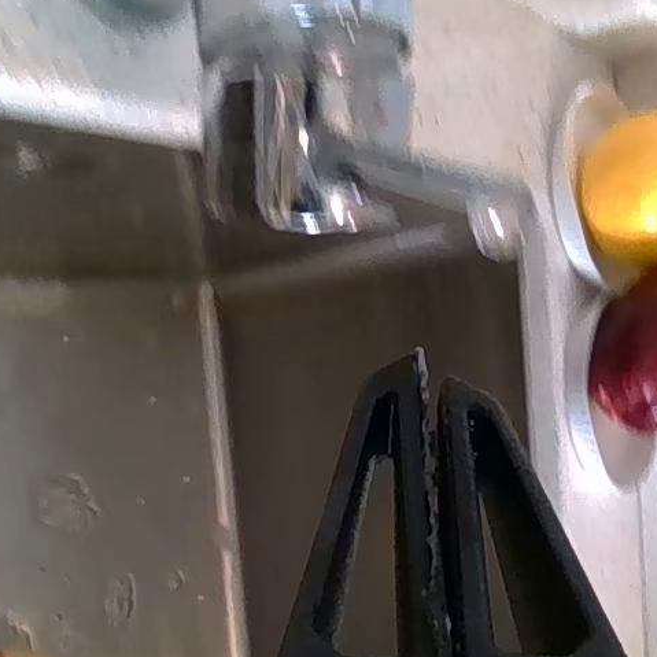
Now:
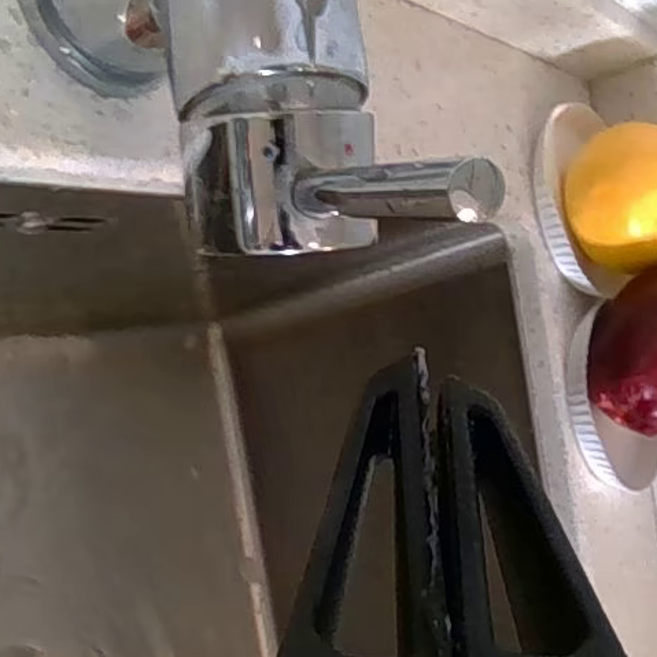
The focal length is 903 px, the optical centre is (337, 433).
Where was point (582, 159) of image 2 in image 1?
[602, 146]
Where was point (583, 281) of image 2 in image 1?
[592, 272]
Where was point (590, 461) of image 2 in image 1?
[582, 457]
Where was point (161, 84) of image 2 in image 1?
[183, 21]
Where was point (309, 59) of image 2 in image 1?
[353, 9]
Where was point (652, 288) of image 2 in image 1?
out of view
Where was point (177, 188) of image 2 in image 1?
[192, 141]
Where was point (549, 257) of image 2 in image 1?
[559, 242]
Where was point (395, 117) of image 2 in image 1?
[418, 82]
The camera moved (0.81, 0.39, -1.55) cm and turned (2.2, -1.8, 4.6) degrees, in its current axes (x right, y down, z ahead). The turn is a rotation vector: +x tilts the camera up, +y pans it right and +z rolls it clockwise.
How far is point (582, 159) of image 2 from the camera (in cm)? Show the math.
In image 1: (602, 146)
Lens distortion: small
With the camera's turn undone = (602, 146) rotated by (-2.2, 1.8, -4.6) degrees = (607, 160)
Shift in x = 607 − 582 = 25 px
Pixels from centre = 607 − 337 = 270 px
Depth = (focal length × move right − pixels from centre × move ahead) ÷ shift = (903 × 0.81 − 270 × (-1.55)) ÷ 25 = (731.43 − (-418.5)) ÷ 25 = 1149.93 ÷ 25 = 46.0 cm
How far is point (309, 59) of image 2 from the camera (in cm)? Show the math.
In image 1: (353, 9)
Lens distortion: small
With the camera's turn undone = (353, 9) rotated by (-2.2, 1.8, -4.6) degrees = (349, 49)
Shift in x = 349 − 309 = 40 px
Pixels from centre = 349 − 337 = 12 px
Depth = (focal length × move right − pixels from centre × move ahead) ÷ shift = (903 × 0.81 − 12 × (-1.55)) ÷ 40 = (731.43 − (-18.6)) ÷ 40 = 750.03 ÷ 40 = 18.8 cm
